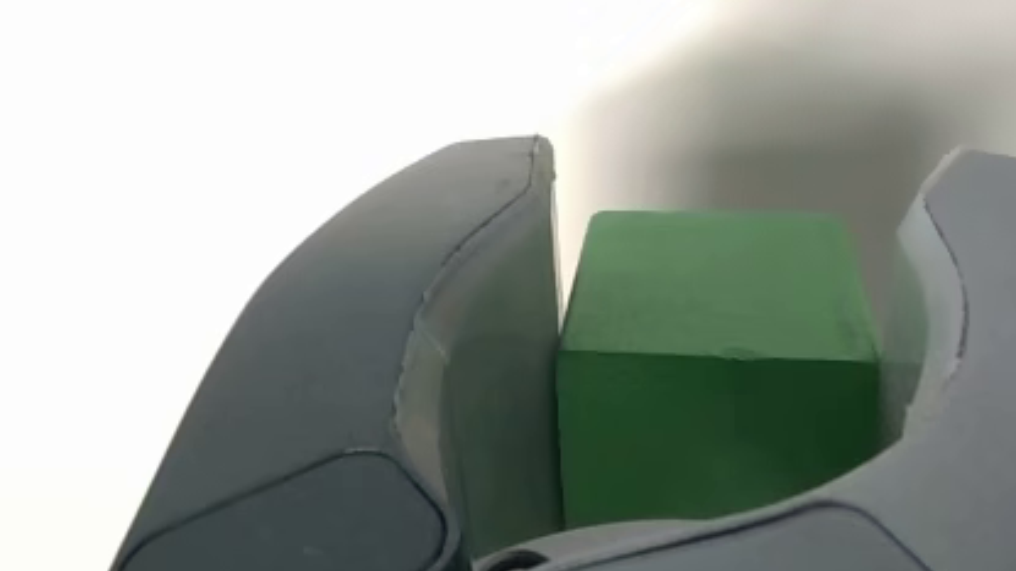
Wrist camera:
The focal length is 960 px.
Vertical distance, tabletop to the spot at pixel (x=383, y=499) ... 0.158 m
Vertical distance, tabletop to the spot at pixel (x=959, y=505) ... 0.160 m
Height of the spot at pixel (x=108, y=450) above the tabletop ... 0.000 m
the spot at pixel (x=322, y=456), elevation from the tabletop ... 0.154 m
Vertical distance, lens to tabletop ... 0.212 m
